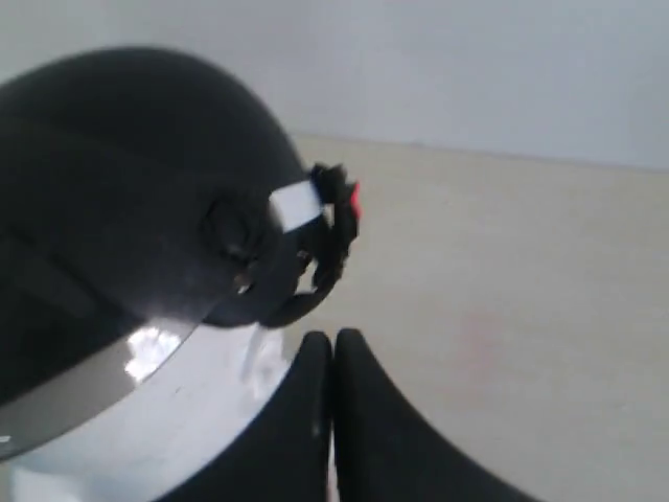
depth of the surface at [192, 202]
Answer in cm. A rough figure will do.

22

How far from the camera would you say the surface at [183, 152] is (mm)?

229

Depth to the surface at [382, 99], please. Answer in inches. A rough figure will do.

27

